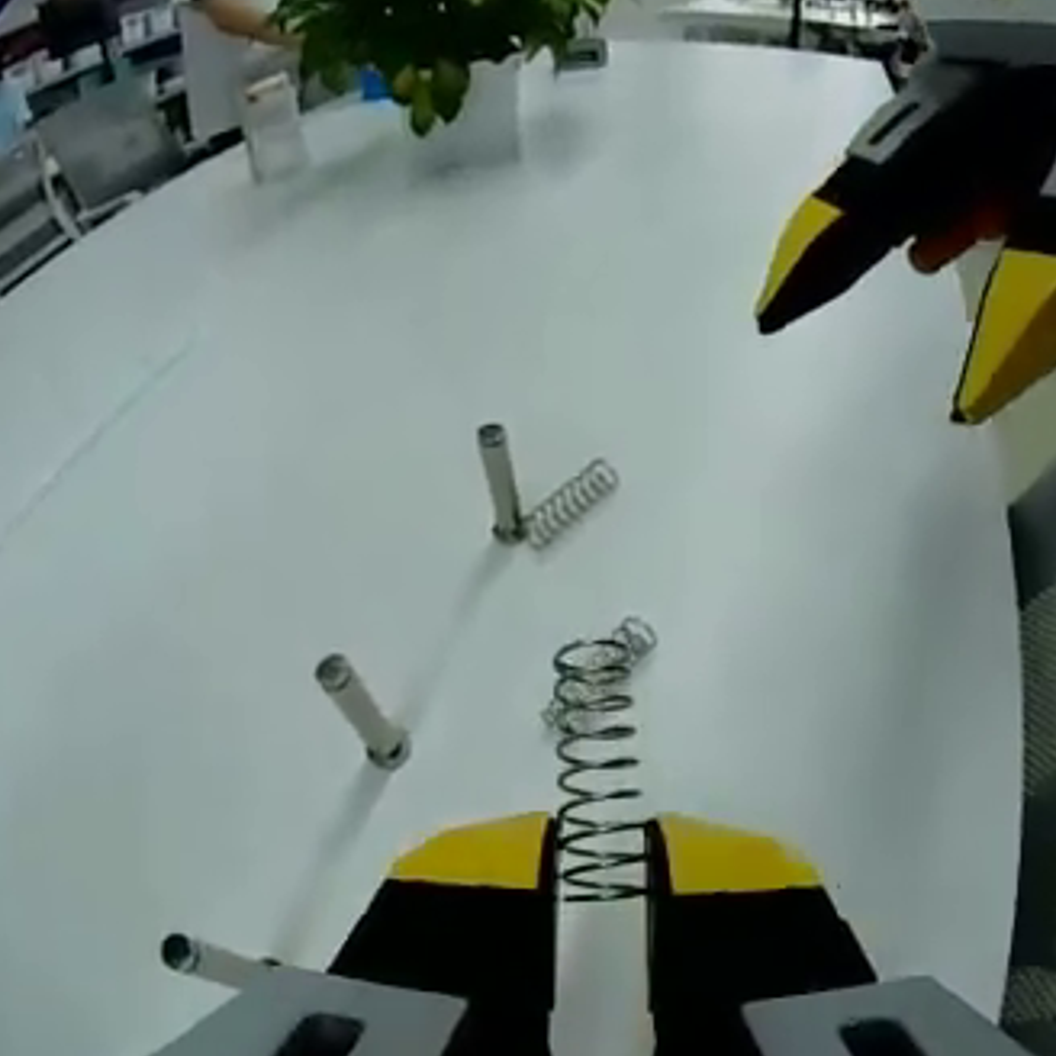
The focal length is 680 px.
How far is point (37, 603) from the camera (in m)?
0.277
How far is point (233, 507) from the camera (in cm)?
32.2
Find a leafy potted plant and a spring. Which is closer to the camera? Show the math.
Leafy potted plant: at (442, 8), depth ≈ 52.8 cm
Spring: at (590, 484), depth ≈ 31.0 cm
Depths: 31.0 < 52.8
Closer: spring
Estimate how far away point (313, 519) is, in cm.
31.2
